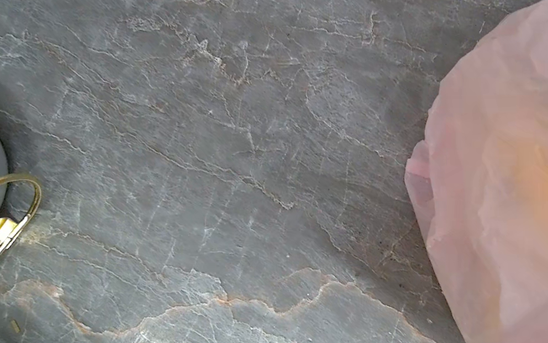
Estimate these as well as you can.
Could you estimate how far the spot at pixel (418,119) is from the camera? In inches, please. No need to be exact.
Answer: 10 in
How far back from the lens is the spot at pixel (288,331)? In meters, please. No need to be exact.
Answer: 0.22 m
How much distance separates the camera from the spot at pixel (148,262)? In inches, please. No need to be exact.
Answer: 9 in
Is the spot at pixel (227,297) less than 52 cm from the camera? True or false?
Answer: true
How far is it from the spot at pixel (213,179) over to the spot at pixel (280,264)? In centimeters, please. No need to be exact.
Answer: 6 cm
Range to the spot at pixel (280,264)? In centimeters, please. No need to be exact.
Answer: 22 cm
